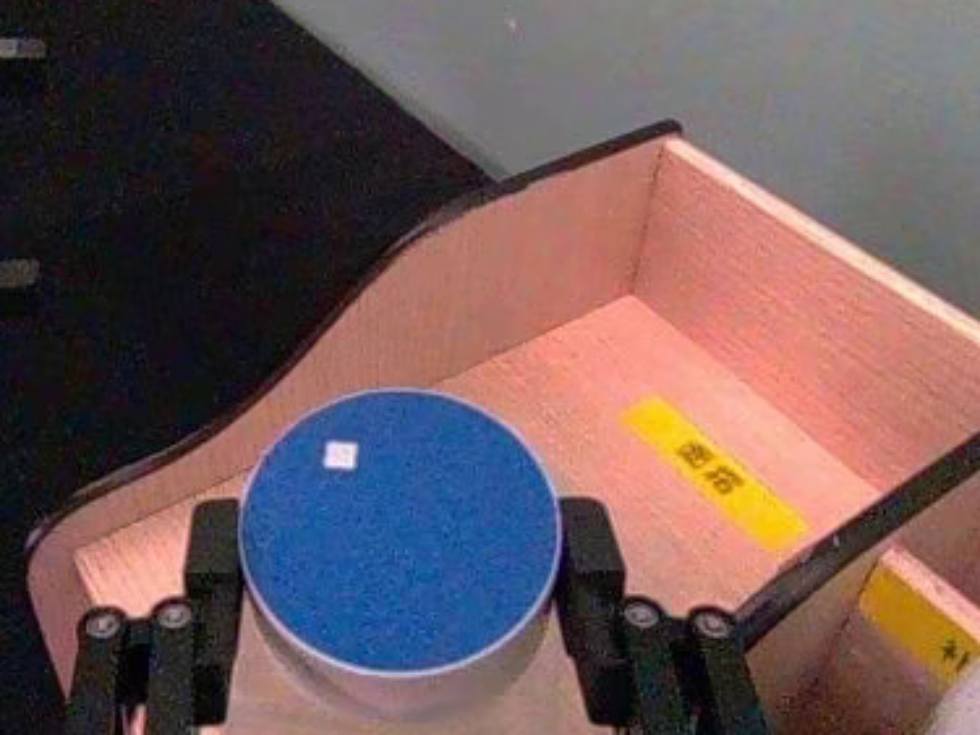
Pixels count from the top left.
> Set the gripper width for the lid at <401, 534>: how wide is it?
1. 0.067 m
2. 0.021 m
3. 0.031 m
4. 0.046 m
4
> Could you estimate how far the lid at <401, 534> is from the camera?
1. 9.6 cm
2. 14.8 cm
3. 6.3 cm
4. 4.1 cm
2
